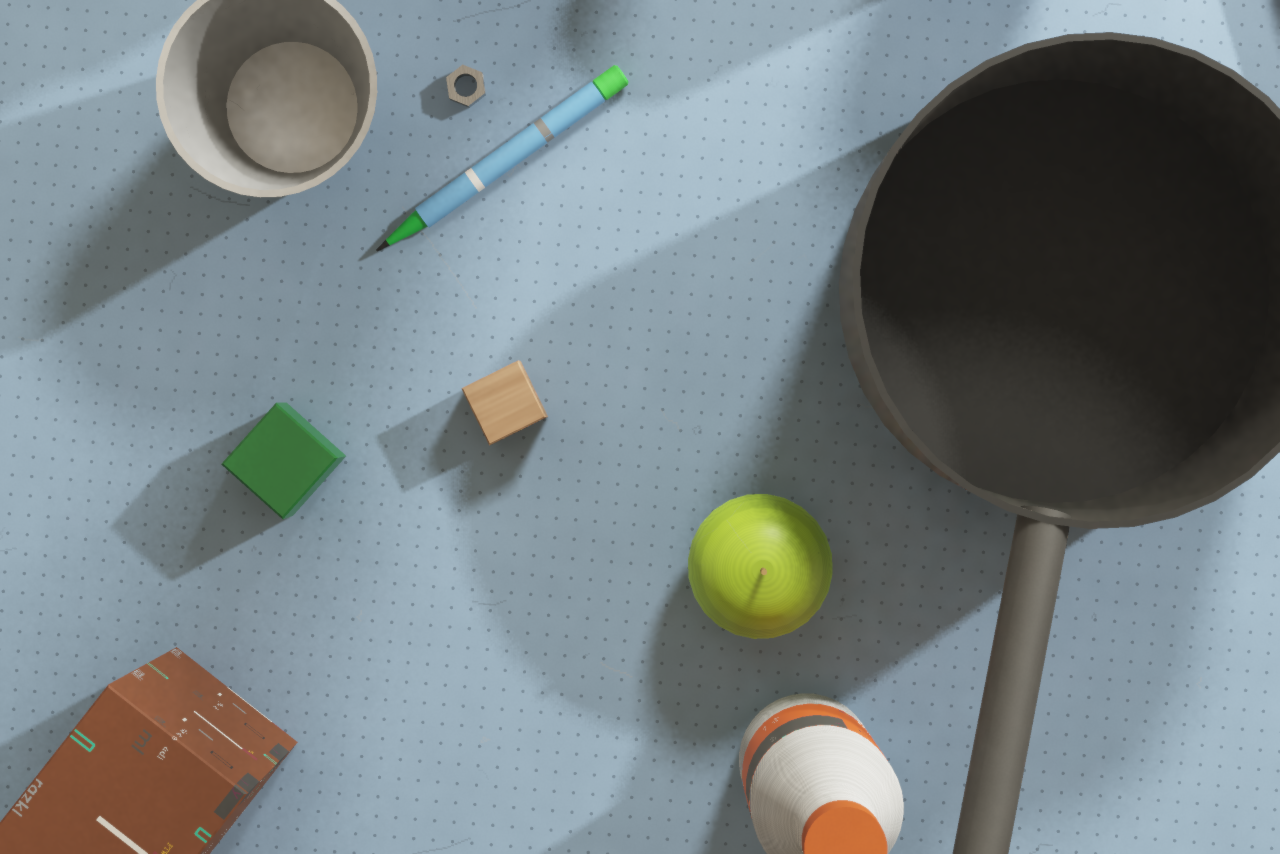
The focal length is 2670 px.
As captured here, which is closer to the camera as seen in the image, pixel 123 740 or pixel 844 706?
pixel 123 740

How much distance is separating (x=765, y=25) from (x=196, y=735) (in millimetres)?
400

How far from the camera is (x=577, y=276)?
1.190 meters

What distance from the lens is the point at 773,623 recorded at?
1143 mm

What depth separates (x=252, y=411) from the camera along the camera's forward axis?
1191mm

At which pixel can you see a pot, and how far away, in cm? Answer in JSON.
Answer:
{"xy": [1071, 319], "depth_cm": 118.6}

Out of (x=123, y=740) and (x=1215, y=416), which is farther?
(x=1215, y=416)

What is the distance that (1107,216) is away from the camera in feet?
3.890

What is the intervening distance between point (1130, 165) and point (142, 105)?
440mm

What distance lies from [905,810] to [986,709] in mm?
139

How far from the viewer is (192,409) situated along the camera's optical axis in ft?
3.906

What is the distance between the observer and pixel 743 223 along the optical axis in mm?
1190

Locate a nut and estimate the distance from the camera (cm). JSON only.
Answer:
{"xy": [454, 79], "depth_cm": 118.0}

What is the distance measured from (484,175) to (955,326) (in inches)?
8.62

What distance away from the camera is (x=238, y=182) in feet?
3.655

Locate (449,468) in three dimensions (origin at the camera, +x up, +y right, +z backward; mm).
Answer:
(-18, -85, -1191)

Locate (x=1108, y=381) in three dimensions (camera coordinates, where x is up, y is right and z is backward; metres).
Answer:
(0.020, 0.208, -1.187)

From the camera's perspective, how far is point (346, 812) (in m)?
1.193
